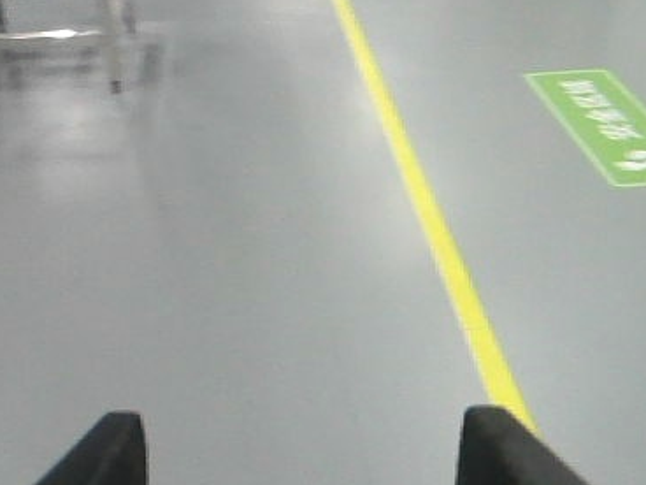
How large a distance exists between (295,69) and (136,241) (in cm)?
126.6

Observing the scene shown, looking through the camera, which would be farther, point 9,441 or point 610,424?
point 610,424

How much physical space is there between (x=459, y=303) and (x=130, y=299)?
674 millimetres

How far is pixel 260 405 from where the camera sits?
4.737ft

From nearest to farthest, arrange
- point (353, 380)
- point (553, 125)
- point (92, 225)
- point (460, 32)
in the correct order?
1. point (353, 380)
2. point (92, 225)
3. point (553, 125)
4. point (460, 32)

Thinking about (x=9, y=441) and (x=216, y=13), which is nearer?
(x=9, y=441)

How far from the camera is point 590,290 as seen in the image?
1.86 m

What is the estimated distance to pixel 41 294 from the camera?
67.09 inches

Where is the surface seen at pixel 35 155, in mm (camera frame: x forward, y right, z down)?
(2420, -803, -243)

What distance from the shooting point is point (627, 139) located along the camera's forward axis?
2468mm

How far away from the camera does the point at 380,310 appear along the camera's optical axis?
1801 mm

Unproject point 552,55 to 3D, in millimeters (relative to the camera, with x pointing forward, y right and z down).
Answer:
(3024, 790, -645)

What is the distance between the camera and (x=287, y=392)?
1469 millimetres

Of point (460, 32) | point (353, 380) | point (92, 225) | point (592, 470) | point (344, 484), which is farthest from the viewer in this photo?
point (460, 32)

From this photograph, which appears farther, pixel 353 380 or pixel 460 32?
pixel 460 32

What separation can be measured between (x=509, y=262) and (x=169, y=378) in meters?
0.84

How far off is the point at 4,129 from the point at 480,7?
1.90m

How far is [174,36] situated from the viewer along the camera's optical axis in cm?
322.9

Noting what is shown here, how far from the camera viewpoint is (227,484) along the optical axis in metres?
1.30

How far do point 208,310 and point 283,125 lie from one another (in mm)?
1016

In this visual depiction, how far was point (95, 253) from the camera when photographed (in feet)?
5.98

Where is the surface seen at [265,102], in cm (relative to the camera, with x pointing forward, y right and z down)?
(271.0, -17.8, -43.6)

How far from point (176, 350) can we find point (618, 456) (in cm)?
78.2
